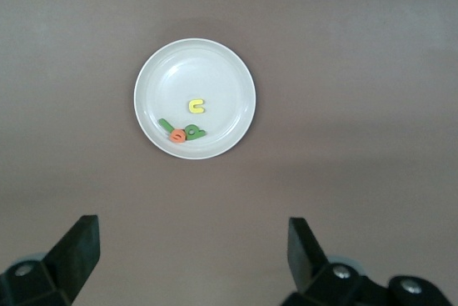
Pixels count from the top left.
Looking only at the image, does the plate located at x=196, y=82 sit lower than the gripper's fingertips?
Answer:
No.
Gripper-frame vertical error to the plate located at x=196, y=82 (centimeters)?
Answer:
Up: 5.6 cm.
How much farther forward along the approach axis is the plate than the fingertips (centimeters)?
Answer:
About 38.9 cm.
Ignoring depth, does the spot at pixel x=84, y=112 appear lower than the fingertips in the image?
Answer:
No.
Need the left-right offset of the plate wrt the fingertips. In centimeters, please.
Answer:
Left: 2.2 cm.
